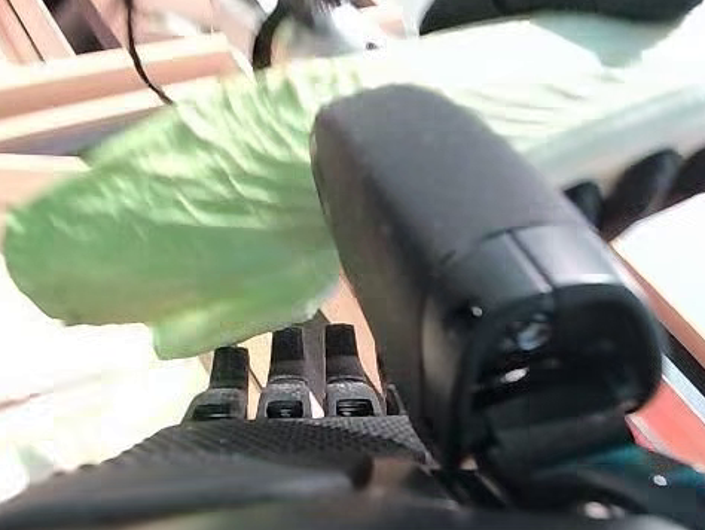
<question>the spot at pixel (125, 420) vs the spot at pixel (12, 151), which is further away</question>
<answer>spot at pixel (12, 151)</answer>
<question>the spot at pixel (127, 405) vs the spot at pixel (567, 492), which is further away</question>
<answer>spot at pixel (127, 405)</answer>
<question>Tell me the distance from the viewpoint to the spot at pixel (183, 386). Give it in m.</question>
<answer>0.419</answer>
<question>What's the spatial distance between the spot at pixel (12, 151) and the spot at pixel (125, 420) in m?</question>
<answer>0.287</answer>
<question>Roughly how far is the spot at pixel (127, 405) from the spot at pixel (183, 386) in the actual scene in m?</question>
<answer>0.053</answer>
